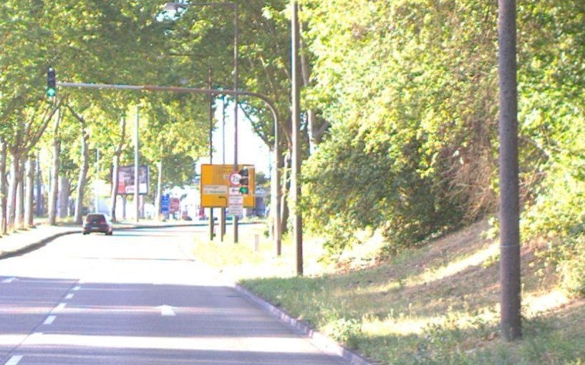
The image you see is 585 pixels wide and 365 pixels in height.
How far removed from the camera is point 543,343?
83.3 ft

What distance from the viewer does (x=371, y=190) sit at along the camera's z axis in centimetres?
5821

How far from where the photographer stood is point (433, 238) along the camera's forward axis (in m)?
58.8

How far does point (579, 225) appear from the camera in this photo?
1335 inches
